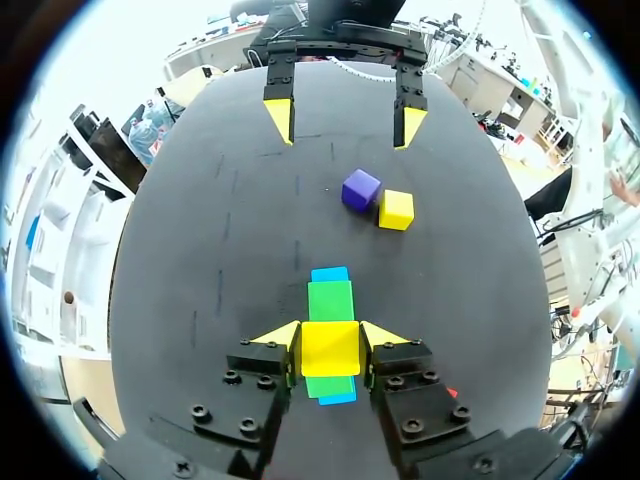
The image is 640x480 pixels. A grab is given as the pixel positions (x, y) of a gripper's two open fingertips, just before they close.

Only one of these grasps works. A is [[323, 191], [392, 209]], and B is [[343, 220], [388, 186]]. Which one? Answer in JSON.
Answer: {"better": "B", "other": "blocked"}

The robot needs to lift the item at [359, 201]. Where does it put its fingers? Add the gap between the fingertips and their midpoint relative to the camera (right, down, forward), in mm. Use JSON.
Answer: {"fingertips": [[322, 198], [391, 189]], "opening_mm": 82, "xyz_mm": [33, -59, 234]}

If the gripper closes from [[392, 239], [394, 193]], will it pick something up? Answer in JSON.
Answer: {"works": true}

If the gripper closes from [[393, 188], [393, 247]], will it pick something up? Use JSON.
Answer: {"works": true}

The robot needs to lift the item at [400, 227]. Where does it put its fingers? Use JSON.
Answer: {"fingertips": [[391, 244], [392, 189]]}

